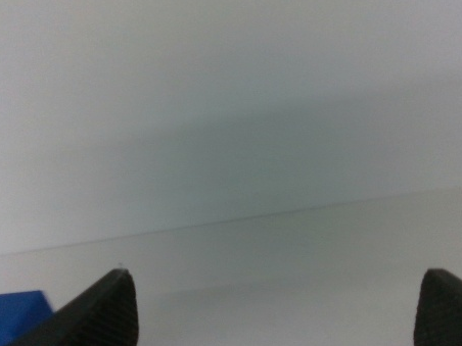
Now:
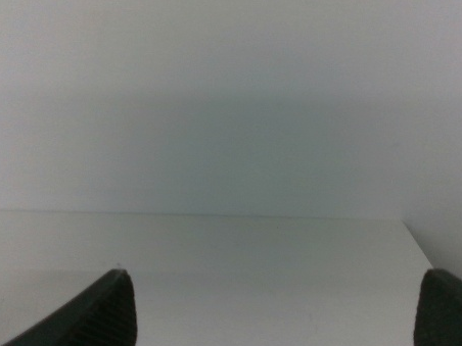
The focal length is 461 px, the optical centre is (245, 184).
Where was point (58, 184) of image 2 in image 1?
[160, 210]
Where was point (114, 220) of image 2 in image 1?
[214, 233]
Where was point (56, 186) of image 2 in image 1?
[159, 212]
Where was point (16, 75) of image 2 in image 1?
[105, 127]
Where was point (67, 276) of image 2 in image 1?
[189, 298]
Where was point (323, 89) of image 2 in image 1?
[386, 76]
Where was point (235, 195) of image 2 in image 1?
[318, 191]
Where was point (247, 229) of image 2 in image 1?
[336, 221]
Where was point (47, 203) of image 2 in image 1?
[154, 228]
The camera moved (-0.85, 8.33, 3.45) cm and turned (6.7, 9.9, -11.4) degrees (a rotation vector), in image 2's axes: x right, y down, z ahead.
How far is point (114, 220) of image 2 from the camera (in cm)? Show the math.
Match in image 1: (214, 233)
Lens distortion: small
Corrected for the turn = (214, 233) rotated by (-6.7, -9.9, 11.4) degrees = (116, 275)
Parallax in y = 275 − 220 = 55 px
Pixels from centre = 275 − 184 = 91 px
Depth = (focal length × move down − pixels from centre × move ahead) / parallax = (461 × 8.33 − 91 × 3.45) / 55 = (3840.13 − 313.95) / 55 = 3526.18 / 55 = 64.1 cm
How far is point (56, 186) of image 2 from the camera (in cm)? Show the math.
Match in image 1: (159, 212)
Lens distortion: small
Corrected for the turn = (159, 212) rotated by (-6.7, -9.9, 11.4) degrees = (62, 242)
Parallax in y = 242 − 186 = 56 px
Pixels from centre = 242 − 184 = 58 px
Depth = (focal length × move down − pixels from centre × move ahead) / parallax = (461 × 8.33 − 58 × 3.45) / 56 = (3840.13 − 200.1) / 56 = 3640.03 / 56 = 65.0 cm
